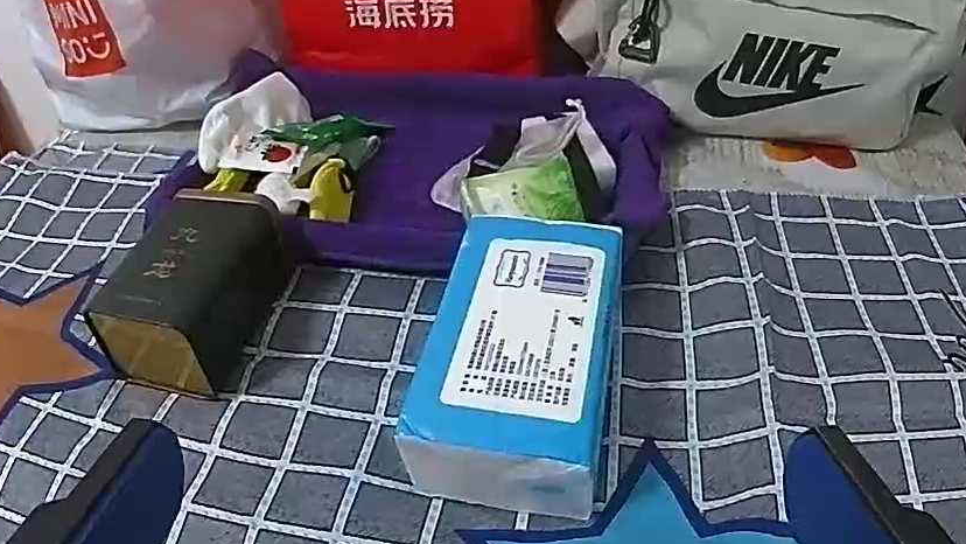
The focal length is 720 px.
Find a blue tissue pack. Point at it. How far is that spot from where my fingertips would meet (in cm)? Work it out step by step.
Where the fingertips would meet: at (491, 420), depth ≈ 12.9 cm
Blue tissue pack: at (505, 399), depth ≈ 31.8 cm
Ahead = object depth - fingertip depth = 31.8 - 12.9 = 18.9 cm
Right of the fingertips ≈ 0.8 cm
Down from the fingertips ≈ 4.3 cm
Straight-line distance = √(ahead² + right² + down²) = √(18.9² + 0.8² + 4.3²) = 19.4 cm
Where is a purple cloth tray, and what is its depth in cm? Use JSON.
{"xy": [447, 116], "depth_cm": 61.3}
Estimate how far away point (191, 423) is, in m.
0.38
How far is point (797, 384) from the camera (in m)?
0.37
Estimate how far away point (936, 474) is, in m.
0.31
